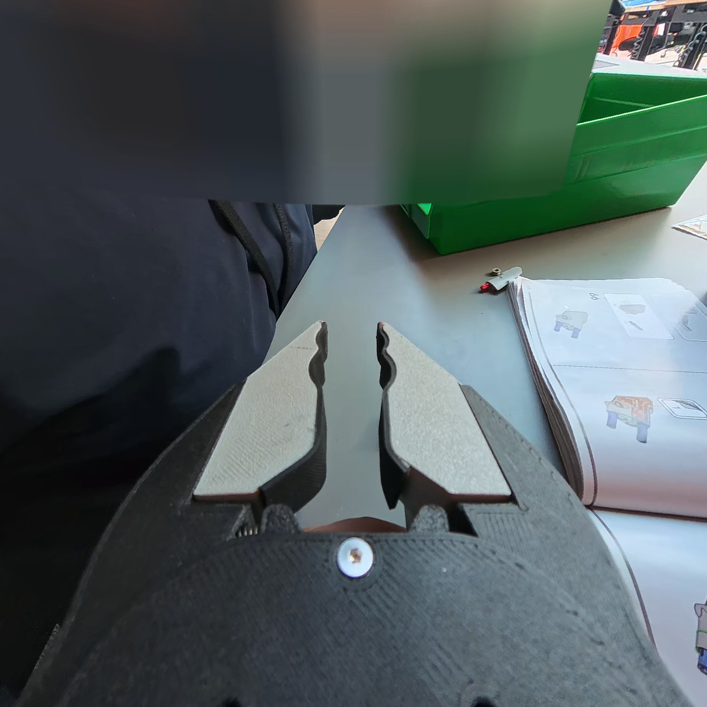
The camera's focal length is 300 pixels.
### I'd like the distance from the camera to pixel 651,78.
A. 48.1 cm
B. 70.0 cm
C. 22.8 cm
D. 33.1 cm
D

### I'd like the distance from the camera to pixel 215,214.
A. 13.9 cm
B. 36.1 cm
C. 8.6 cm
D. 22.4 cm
D

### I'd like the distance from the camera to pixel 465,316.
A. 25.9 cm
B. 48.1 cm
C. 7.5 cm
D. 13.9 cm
A

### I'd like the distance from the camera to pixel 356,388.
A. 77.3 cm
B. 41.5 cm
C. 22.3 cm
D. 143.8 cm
C

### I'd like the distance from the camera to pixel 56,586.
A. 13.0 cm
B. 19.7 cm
B

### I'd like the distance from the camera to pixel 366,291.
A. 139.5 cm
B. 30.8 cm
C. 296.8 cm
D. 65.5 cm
B

